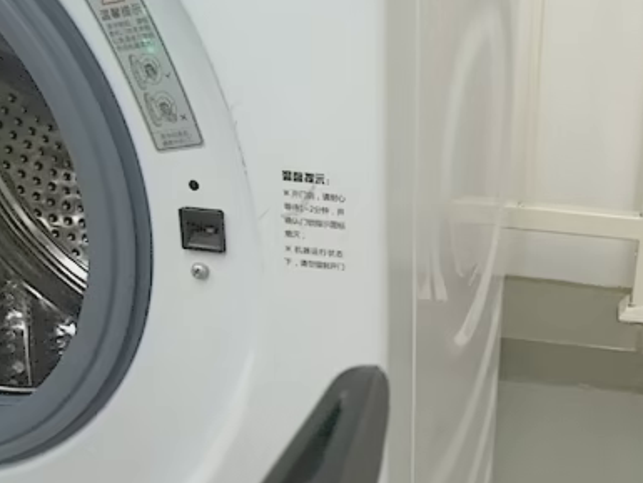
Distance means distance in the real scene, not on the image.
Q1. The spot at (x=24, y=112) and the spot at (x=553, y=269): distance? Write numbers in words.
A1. ninety-one centimetres

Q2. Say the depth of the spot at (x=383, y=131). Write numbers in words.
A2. thirty-eight centimetres

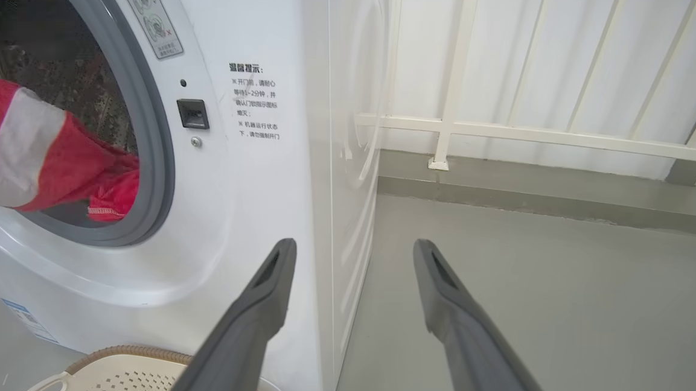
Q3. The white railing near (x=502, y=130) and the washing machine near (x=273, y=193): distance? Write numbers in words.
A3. one hundred seven centimetres

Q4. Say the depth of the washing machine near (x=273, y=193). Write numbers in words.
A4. twenty-three centimetres

